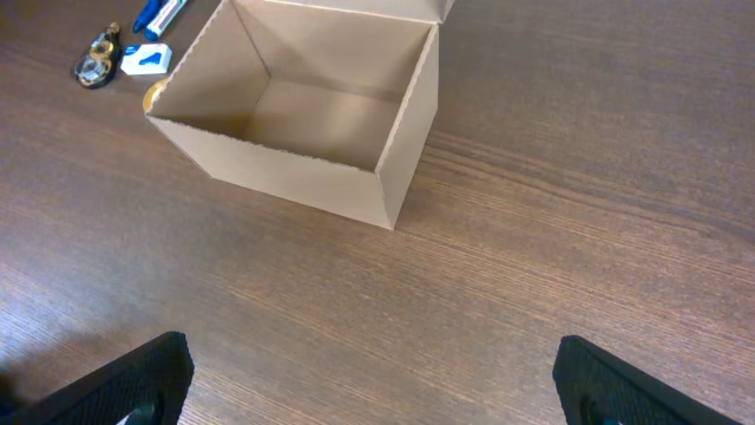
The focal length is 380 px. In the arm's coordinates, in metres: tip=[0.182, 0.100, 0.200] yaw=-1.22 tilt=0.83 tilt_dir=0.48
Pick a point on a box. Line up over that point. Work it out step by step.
Box: pixel (295, 105)
Where the gripper would land: (413, 364)
Error right in the image ≈ -0.115 m
Error up in the image ≈ 0.252 m
Image right, in the arm's axes = (cos(yaw), sin(yaw)) = (cos(-1.22), sin(-1.22)) = (0.344, -0.939)
Image up, in the arm's axes = (-sin(yaw), cos(yaw)) = (0.939, 0.344)
Move = error right * image right + error up * image up = -0.115 * (0.344, -0.939) + 0.252 * (0.939, 0.344) = (0.197, 0.195) m
Goal = tip + move = (0.182, 0.100) + (0.197, 0.195) = (0.379, 0.295) m
Length of the move = sqrt(0.197^2 + 0.195^2) = 0.277 m
Lined up already (within 0.02 m)? 0.277 >= 0.02, so no
